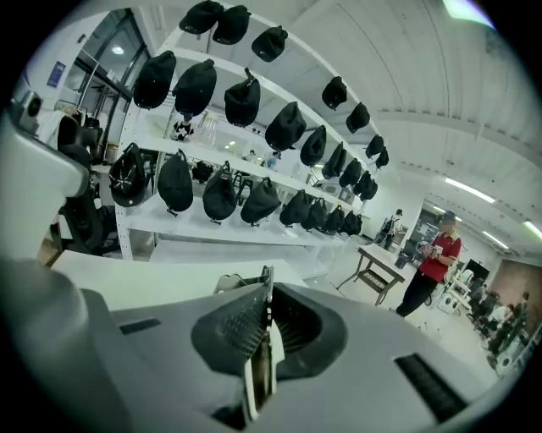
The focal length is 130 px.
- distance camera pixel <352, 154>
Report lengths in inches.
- 33.7 inches.
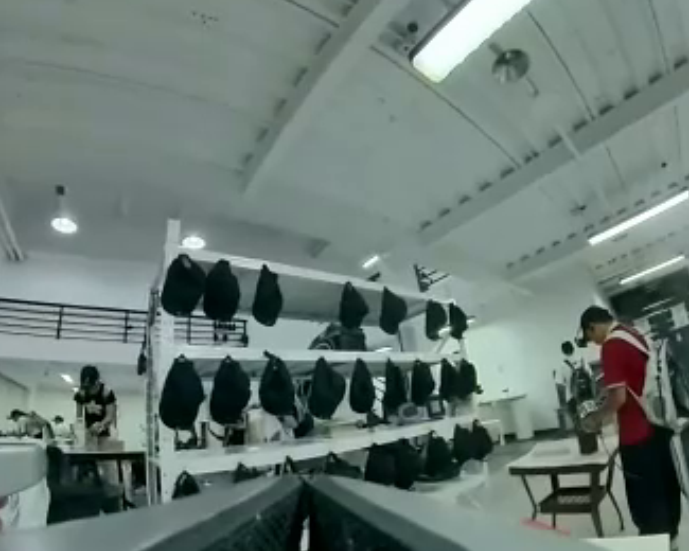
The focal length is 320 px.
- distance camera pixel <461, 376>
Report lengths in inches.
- 76.6 inches.
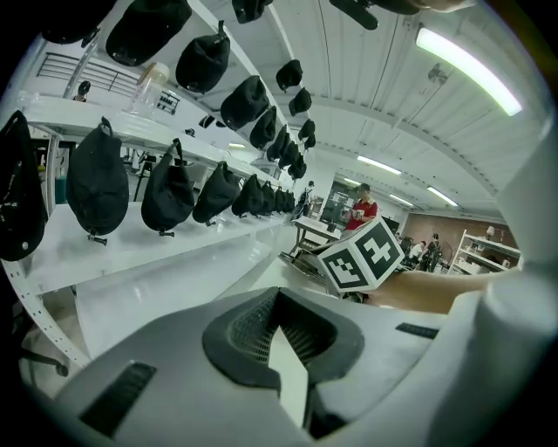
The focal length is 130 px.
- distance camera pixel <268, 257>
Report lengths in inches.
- 71.6 inches.
